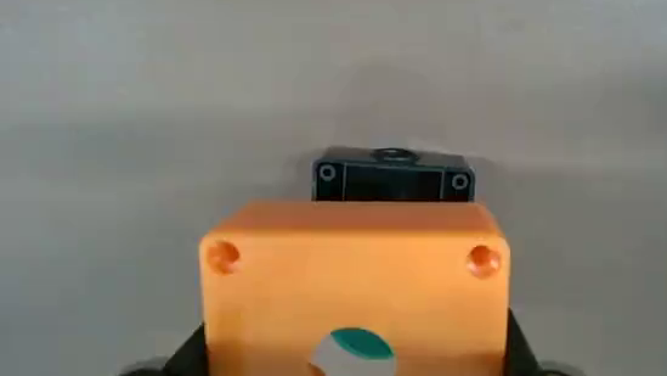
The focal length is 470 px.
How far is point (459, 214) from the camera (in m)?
0.13
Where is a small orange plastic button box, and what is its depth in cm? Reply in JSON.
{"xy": [395, 286], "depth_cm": 11.4}
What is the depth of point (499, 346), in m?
0.12
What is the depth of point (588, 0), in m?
0.21
